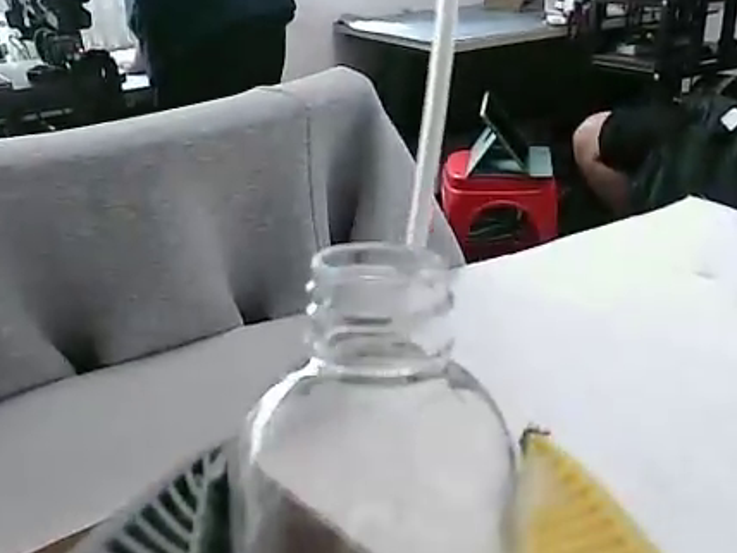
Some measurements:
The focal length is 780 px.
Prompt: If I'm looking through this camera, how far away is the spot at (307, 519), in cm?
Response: About 10.4 centimetres from the camera.

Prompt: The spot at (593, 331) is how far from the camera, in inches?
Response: Close to 22.2 inches.

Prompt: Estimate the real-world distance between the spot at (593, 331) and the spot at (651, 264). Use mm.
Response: I'd say 125 millimetres.

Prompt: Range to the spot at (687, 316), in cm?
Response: I'd estimate 57.4 centimetres.

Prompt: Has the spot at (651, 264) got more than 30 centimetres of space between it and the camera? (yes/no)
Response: yes

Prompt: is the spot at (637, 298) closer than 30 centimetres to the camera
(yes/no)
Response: no

